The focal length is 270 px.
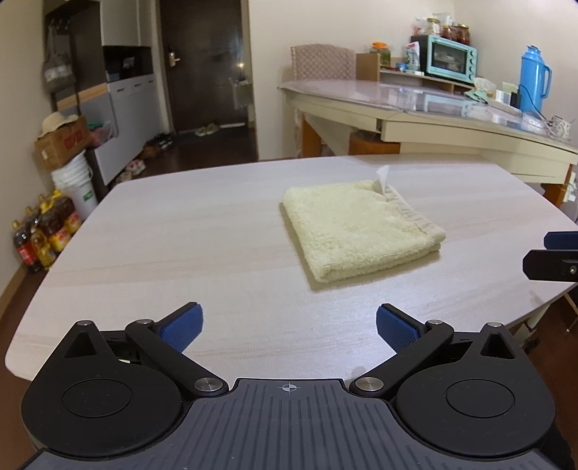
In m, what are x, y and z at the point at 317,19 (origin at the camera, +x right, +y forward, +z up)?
(0.191, 1.410, 1.444)

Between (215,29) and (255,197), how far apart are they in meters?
3.22

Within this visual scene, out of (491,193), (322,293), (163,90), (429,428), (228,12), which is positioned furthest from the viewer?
(163,90)

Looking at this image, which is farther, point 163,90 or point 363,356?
point 163,90

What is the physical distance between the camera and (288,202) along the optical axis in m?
0.31

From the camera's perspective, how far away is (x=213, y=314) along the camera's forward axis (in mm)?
201

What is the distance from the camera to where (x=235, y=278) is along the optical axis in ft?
0.77

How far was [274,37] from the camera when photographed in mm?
1485

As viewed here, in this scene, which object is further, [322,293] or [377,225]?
[377,225]

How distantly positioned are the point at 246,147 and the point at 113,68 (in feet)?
5.74

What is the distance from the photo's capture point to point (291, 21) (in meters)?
1.42

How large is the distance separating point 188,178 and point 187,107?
313.5 cm

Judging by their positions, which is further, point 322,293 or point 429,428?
point 322,293

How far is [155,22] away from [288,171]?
3356mm

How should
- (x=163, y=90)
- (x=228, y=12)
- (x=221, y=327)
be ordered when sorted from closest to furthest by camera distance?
(x=221, y=327) < (x=228, y=12) < (x=163, y=90)

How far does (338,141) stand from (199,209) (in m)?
0.42

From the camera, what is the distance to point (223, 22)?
238.2 centimetres

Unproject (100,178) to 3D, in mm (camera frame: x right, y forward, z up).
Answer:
(-1444, 1708, 440)

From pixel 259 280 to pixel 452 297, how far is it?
0.17 m

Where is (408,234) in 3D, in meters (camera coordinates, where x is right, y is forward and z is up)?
(0.116, 0.249, 0.001)

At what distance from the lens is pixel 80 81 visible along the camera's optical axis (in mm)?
1515

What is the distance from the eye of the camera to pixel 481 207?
1.052 ft

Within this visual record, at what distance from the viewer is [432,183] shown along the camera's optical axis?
386 mm
